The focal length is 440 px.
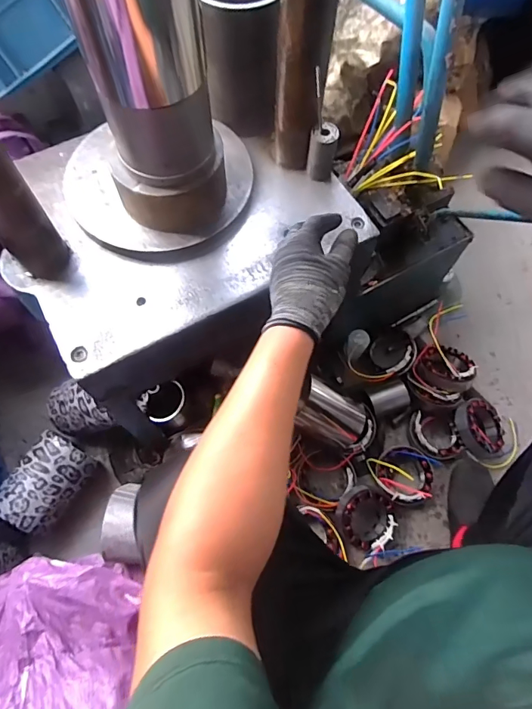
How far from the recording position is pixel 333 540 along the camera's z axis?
83.7 centimetres

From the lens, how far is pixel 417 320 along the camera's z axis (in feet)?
3.436

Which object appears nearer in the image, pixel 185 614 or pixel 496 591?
pixel 185 614

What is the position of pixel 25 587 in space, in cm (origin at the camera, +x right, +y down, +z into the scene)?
(-33.3, 32.2, 60.8)

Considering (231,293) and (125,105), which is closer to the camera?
(125,105)

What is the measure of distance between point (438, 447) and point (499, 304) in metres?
0.401

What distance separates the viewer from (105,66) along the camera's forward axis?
0.423 m

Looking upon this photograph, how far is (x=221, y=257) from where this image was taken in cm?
60.7

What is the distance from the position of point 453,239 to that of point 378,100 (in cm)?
29.5

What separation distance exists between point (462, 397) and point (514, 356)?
0.186 meters

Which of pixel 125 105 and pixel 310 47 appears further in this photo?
pixel 310 47

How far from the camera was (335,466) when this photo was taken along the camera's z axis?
904 mm

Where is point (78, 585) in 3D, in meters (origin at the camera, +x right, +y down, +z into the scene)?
(-0.261, 0.322, 0.613)

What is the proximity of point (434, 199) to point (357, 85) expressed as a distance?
0.250 metres

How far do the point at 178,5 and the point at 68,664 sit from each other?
0.756 meters

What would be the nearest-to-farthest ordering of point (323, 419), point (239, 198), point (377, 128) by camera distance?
point (239, 198)
point (377, 128)
point (323, 419)

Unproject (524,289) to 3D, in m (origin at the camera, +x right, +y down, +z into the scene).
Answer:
(0.641, -0.162, 1.092)

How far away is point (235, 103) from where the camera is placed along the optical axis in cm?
64.1

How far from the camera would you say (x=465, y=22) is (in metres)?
1.028

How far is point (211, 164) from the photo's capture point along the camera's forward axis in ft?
1.810

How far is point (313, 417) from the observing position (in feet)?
2.889

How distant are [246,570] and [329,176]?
0.544 metres

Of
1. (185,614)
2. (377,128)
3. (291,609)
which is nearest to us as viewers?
(185,614)
